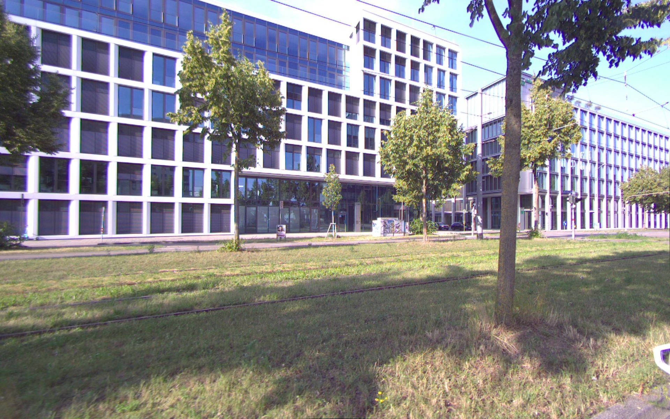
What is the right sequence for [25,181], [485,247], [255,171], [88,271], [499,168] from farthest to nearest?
[255,171]
[25,181]
[485,247]
[88,271]
[499,168]

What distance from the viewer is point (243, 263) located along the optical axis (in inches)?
396

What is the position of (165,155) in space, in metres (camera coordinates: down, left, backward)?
(-5.22, 16.59, -33.21)

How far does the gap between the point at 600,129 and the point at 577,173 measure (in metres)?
14.3

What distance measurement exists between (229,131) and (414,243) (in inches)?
380

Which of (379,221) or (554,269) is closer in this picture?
(554,269)

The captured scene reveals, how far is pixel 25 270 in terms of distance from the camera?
8845 mm

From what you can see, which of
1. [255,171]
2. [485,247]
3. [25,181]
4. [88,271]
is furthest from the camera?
[255,171]

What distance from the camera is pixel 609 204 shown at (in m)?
79.7

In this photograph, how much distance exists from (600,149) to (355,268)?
9196cm

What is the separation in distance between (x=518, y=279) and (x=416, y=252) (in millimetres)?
5635

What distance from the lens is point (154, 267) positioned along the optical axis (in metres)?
9.40

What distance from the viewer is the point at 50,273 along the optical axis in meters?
8.46

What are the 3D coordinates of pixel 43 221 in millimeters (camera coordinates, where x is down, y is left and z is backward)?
(721, 24465, -28594)

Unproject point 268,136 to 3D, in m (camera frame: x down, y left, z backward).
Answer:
(-3.00, 2.85, -14.13)

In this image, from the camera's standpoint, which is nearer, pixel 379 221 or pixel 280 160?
pixel 379 221

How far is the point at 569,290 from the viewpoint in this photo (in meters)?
6.04

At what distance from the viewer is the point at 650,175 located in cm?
6067

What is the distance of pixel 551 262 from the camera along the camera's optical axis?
10323mm

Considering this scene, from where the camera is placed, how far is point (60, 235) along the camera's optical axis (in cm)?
2895

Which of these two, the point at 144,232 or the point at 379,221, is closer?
the point at 379,221

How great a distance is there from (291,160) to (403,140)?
2422cm

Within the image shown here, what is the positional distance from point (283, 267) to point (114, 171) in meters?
29.0
